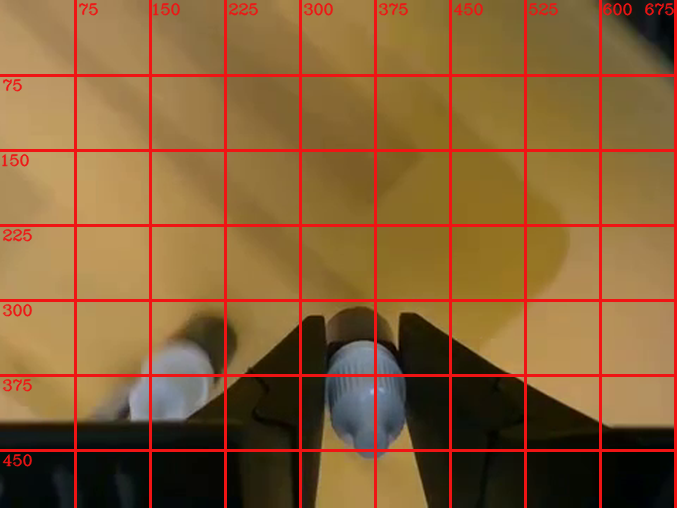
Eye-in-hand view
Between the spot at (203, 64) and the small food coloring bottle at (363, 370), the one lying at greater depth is the spot at (203, 64).
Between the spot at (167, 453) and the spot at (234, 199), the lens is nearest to the spot at (167, 453).
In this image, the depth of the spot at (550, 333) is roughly 14 cm.
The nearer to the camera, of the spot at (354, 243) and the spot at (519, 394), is the spot at (519, 394).
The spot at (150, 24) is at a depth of 13 cm.
